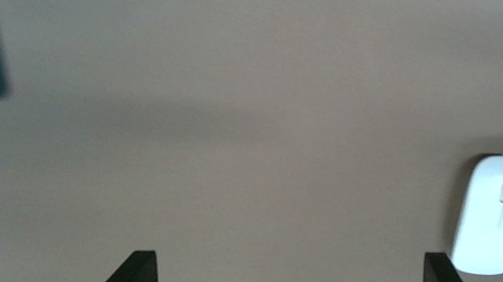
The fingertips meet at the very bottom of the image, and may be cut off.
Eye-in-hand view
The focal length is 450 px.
- Operator question: is the white mouse on the right of the gripper? (Y/N)
- Y
- Tell me how much farther the gripper must advance to line up with the white mouse. Use inches.
- 7.8 inches.
